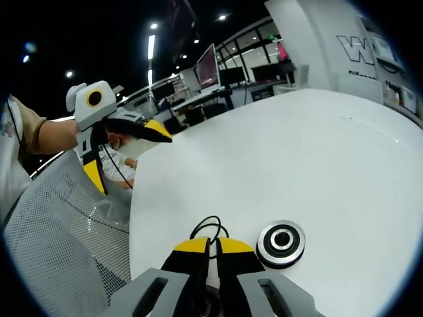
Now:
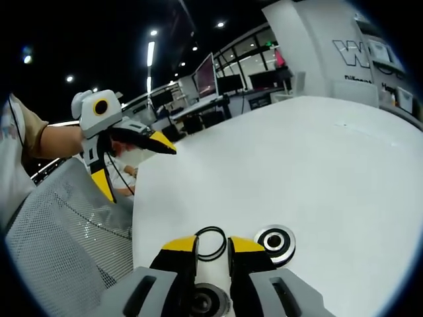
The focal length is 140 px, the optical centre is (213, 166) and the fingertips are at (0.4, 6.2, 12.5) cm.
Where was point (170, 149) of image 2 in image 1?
[165, 137]
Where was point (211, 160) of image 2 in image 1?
[212, 150]
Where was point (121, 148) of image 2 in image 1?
[118, 140]
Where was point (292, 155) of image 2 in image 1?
[297, 146]
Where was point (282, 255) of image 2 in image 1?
[291, 255]
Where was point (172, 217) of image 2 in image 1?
[171, 210]
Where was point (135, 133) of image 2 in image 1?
[129, 122]
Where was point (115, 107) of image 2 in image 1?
[110, 98]
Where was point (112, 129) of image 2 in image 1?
[107, 120]
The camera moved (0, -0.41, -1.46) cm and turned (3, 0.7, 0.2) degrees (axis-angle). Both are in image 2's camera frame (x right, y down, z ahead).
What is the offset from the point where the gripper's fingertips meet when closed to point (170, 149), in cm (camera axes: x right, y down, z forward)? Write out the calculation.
Same point in image 1: (165, 137)
Lens distortion: small
Without the rotation = (165, 137) rotated by (-3, -0.7, -0.2) degrees = (163, 145)
Parallax in x = 163 - 170 = -7 px, too small to triangulate
Estimated depth ≈ 18.8 cm
Right of the camera ≈ -6.0 cm
Down from the camera ≈ -2.4 cm
From the fingertips = (right, down, depth) - fingertips = (-6.0, -2.4, 18.8) - (0.4, 6.2, 12.5) = (-6.4, -8.6, 6.3) cm
Between the fingers? no
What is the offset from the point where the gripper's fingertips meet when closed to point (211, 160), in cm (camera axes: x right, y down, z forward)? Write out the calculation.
Same point in image 1: (212, 150)
Lens distortion: small
Without the rotation = (212, 150) rotated by (-3, -0.7, -0.2) degrees = (210, 157)
Parallax in y = 157 - 160 = -3 px, too small to triangulate
Estimated depth ≈ 32.7 cm
Right of the camera ≈ -0.6 cm
Down from the camera ≈ -1.6 cm
From the fingertips = (right, down, depth) - fingertips = (-0.6, -1.6, 32.7) - (0.4, 6.2, 12.5) = (-1.0, -7.8, 20.2) cm
Between the fingers? no
